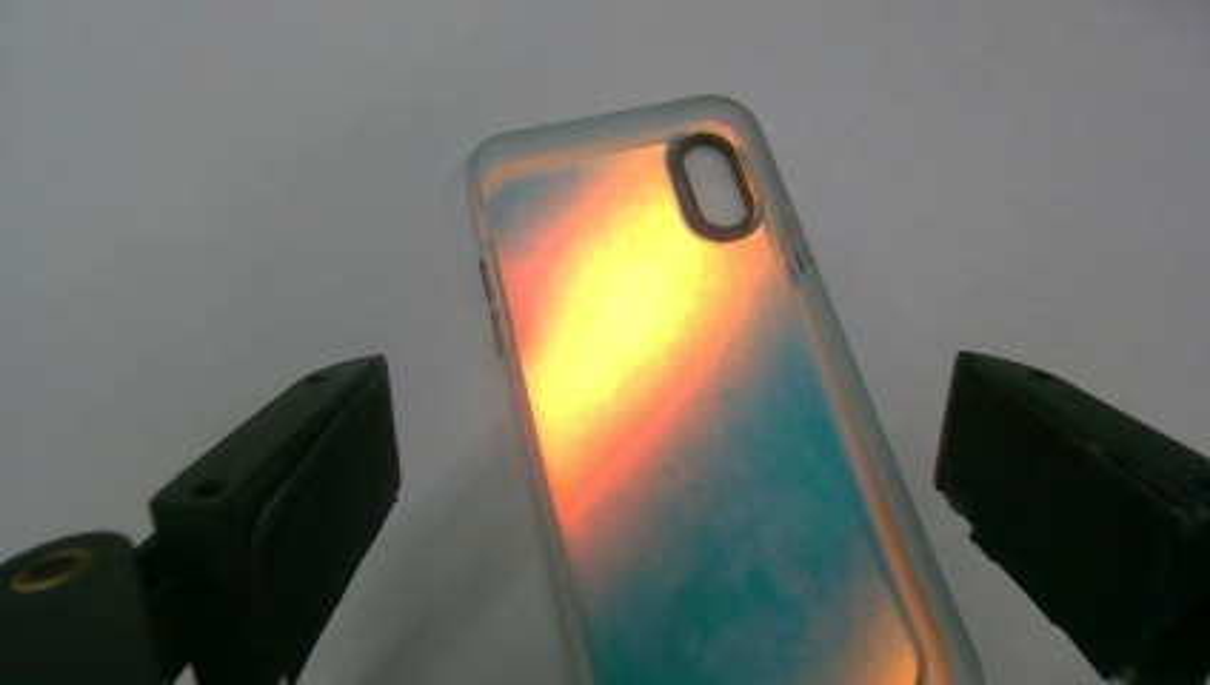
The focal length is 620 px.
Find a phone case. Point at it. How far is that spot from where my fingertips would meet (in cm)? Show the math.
Where the fingertips would meet: pixel (662, 378), depth ≈ 11.2 cm
Phone case: pixel (746, 566), depth ≈ 12.5 cm
Forward = object depth − fingertip depth = 12.5 − 11.2 = 1.3 cm
Right of the fingertips ≈ 1.8 cm
Down from the fingertips ≈ 3.9 cm
Straight-line distance = √(forward² + right² + down²) = √(1.3² + 1.8² + 3.9²) = 4.5 cm
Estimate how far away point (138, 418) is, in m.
0.128
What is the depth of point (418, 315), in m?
0.139
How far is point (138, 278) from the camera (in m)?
0.139
